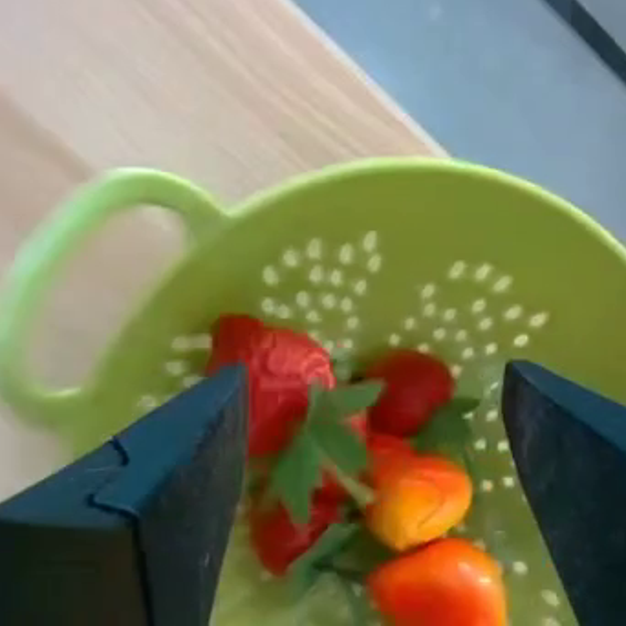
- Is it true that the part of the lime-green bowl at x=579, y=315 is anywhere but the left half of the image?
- yes
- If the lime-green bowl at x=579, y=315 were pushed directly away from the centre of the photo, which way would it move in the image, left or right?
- right
